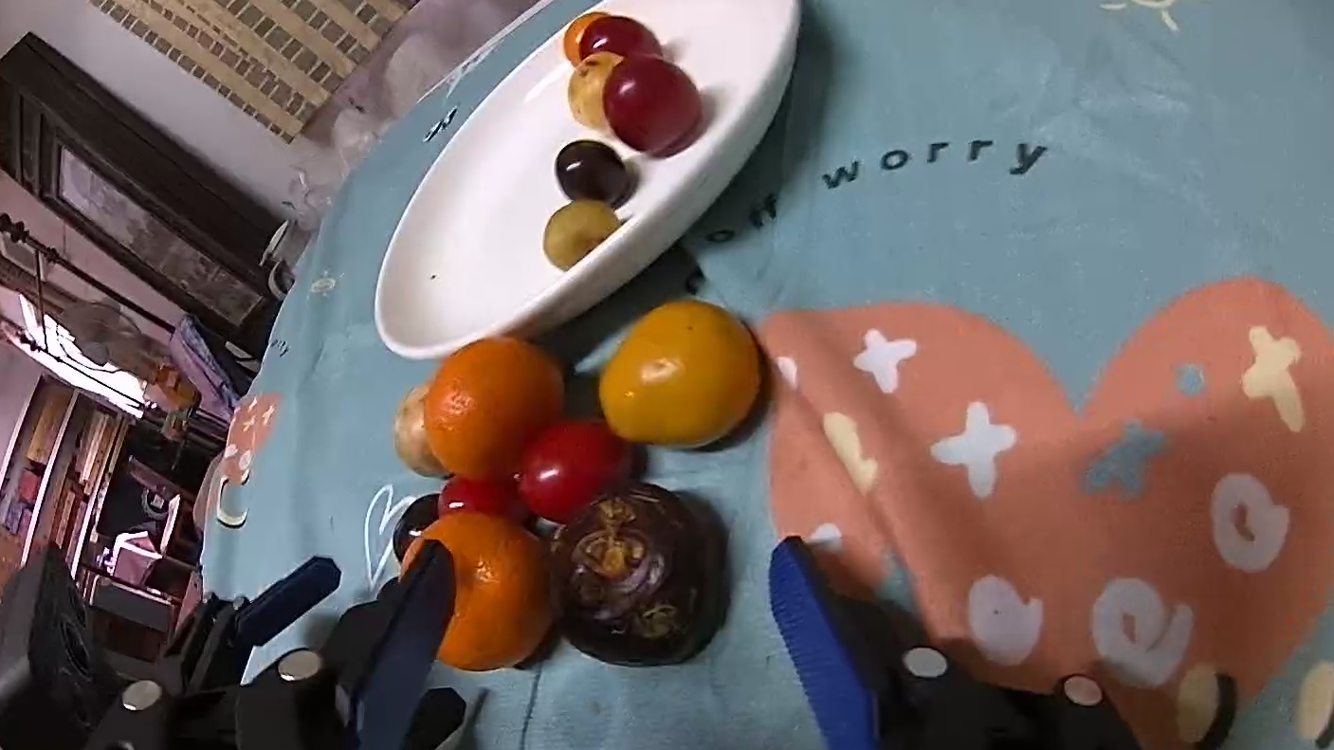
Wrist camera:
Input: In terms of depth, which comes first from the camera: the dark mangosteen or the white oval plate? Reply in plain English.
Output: In this photo, of the dark mangosteen and the white oval plate, the one closer to the camera is the dark mangosteen.
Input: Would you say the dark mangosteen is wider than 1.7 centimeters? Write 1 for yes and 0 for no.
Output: 1
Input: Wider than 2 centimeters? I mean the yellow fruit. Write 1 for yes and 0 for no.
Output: 1
